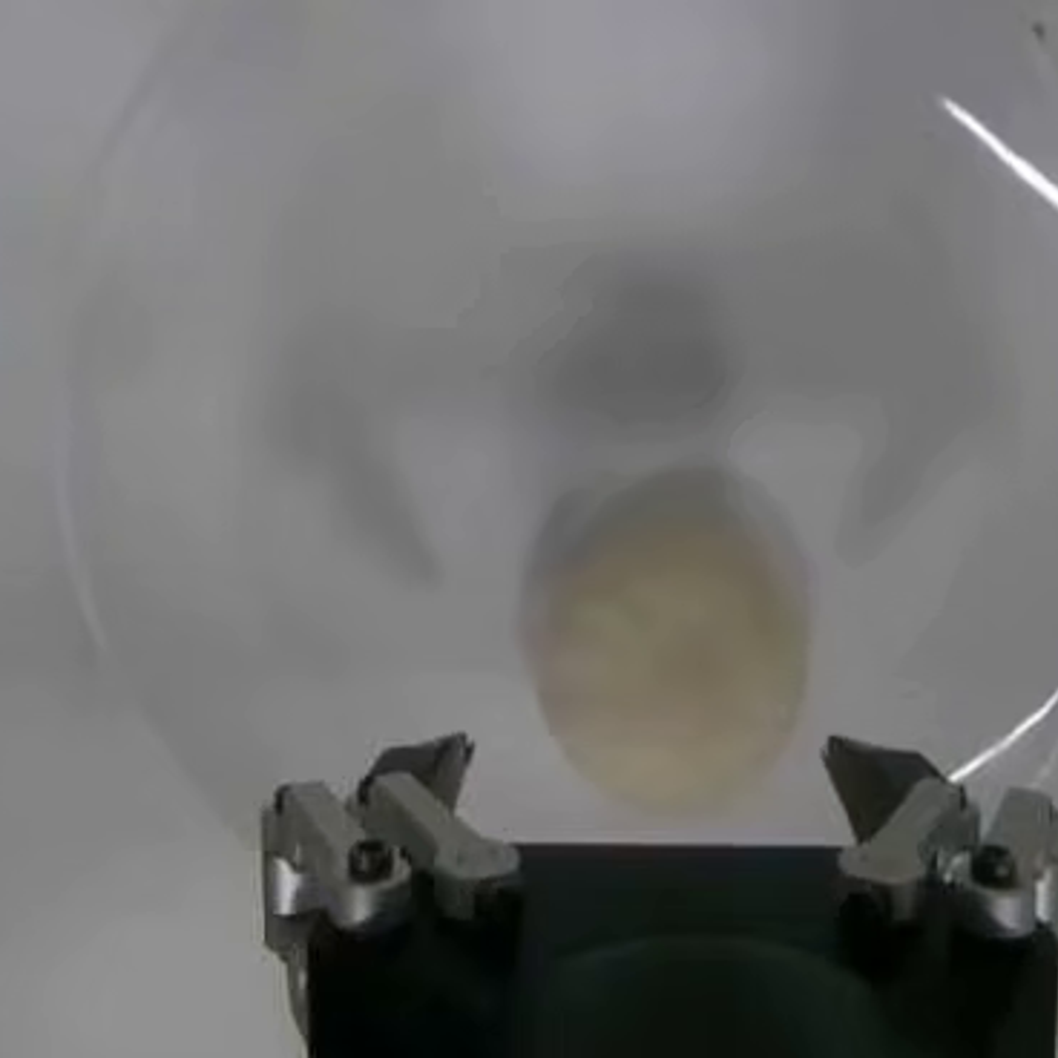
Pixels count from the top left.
For the bun at (668, 633), the width is 9.2 centimeters.
